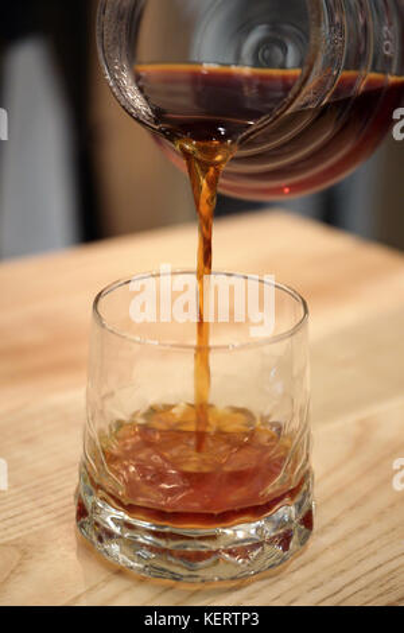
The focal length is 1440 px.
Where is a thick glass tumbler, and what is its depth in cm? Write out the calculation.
Location: (163, 437)
Endpoints: (193, 272), (193, 579)
Size in the image = 579 - 272 = 307 px
Physical size ~ 11.0 cm
Distance = focal length * physical size / size in the image = 1440 * 11.0 / 307 = 51.6 cm
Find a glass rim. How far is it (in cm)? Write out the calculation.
Location: (193, 345)
Endpoints: (93, 307), (306, 318)
Size in the image = sqrt((306 - 93)**2 + (318 - 307)**2) = 213 px
Physical size ~ 7.5 cm
Distance = focal length * physical size / size in the image = 1440 * 7.5 / 213 = 50.7 cm
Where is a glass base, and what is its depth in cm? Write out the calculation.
Location: (195, 543)
Endpoints: (82, 535), (306, 540)
Size in the image = sqrt((306 - 82)**2 + (540 - 535)**2) = 224 px
Physical size ~ 8.0 cm
Distance = focal length * physical size / size in the image = 1440 * 8.0 / 224 = 51.4 cm
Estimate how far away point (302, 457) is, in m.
0.53
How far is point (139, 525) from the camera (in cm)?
51.2
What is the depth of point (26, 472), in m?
0.58
